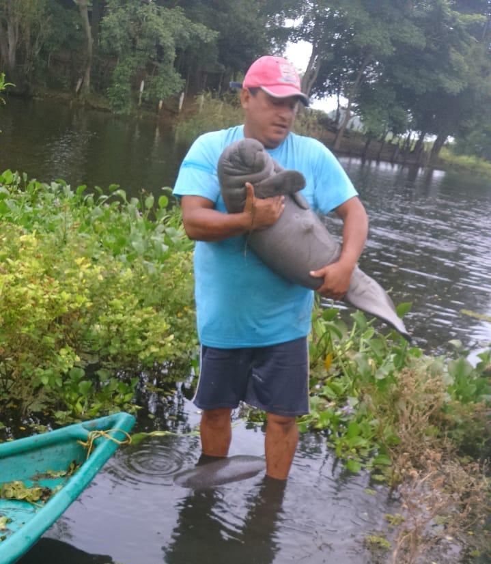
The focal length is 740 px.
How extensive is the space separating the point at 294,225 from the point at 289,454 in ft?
3.76

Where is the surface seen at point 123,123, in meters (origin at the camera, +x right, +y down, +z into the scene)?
(-5.32, -6.92, 32.22)

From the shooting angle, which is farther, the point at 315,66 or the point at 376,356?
the point at 315,66

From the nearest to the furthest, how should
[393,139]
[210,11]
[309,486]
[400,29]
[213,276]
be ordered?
[213,276] < [309,486] < [210,11] < [400,29] < [393,139]

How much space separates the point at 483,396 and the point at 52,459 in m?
2.61

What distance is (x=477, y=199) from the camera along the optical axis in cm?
3080

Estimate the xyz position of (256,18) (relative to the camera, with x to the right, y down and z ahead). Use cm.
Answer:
(63, -1526, 4269)

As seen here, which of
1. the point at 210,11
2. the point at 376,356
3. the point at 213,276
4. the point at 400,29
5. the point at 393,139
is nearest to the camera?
the point at 213,276

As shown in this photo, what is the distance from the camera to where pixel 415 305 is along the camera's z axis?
973 centimetres

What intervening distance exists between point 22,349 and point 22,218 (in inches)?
103

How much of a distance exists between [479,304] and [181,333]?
695 centimetres

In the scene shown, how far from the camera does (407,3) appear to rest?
1911 inches

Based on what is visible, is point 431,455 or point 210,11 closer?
point 431,455

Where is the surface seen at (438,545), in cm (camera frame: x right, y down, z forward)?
(89, 121, 339)

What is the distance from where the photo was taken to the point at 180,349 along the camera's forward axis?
4.60 meters

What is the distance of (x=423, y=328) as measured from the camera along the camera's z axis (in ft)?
27.5

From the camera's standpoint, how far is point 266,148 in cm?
325

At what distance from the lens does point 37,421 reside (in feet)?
13.7

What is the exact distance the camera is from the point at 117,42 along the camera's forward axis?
34875mm

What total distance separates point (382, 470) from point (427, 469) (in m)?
0.44

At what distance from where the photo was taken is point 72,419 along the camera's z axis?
13.8 ft

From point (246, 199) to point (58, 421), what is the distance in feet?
6.33
